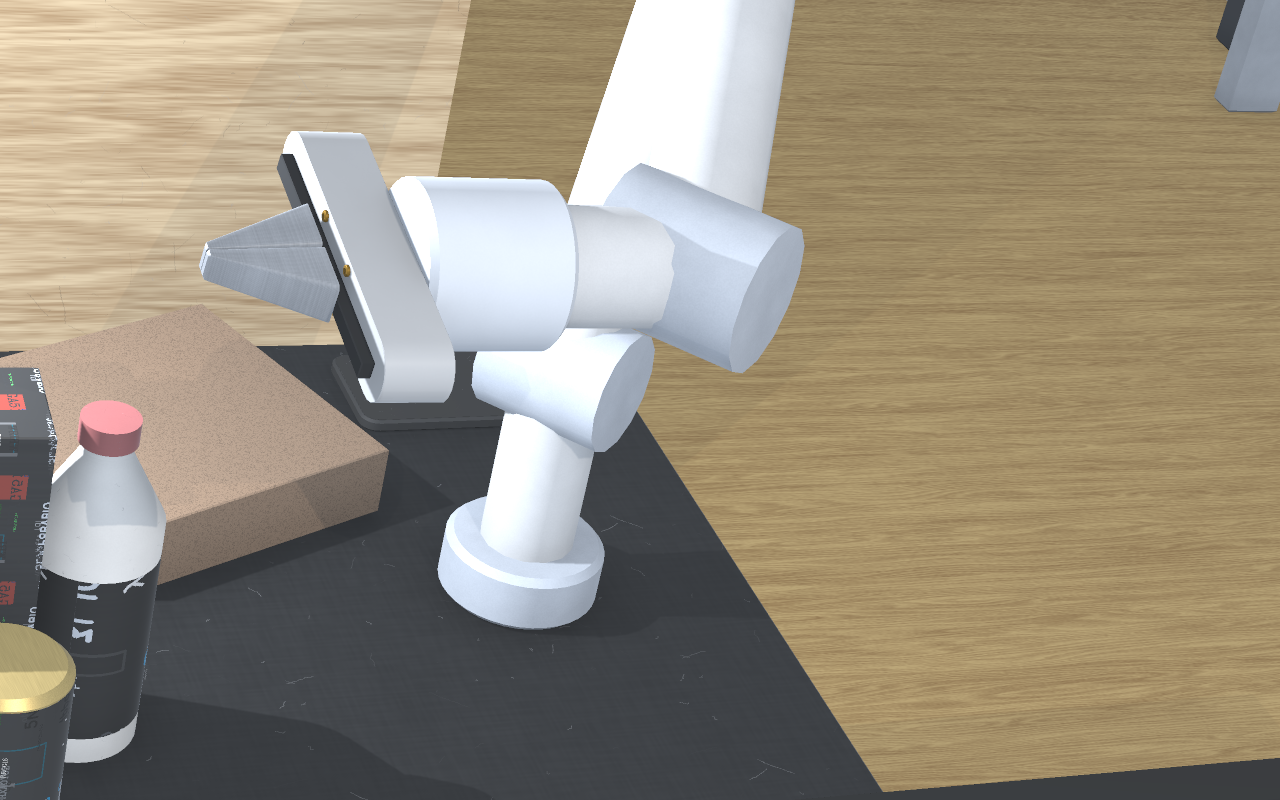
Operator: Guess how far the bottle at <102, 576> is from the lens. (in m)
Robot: 1.53
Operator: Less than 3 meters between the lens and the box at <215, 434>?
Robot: yes
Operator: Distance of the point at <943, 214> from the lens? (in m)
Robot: 3.70
